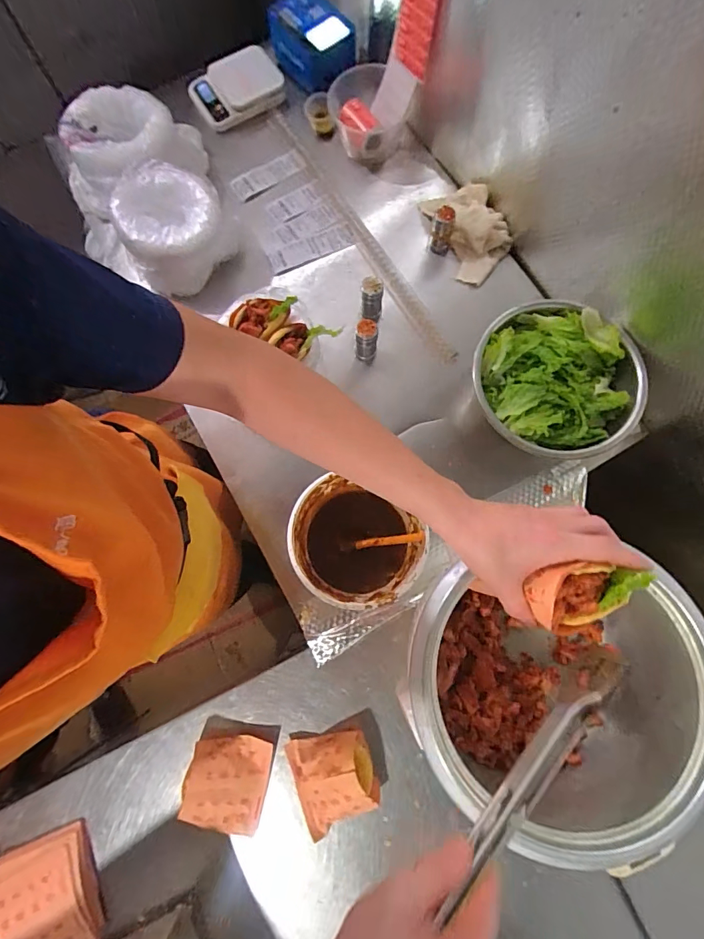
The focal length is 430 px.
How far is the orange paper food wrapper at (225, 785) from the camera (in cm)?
63.6
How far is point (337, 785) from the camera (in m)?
0.600
